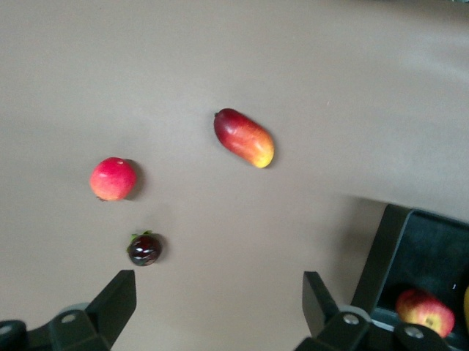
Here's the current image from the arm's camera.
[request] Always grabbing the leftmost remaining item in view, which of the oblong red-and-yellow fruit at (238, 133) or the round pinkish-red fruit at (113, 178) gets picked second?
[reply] The oblong red-and-yellow fruit
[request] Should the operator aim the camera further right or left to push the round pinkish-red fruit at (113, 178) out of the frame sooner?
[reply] Right
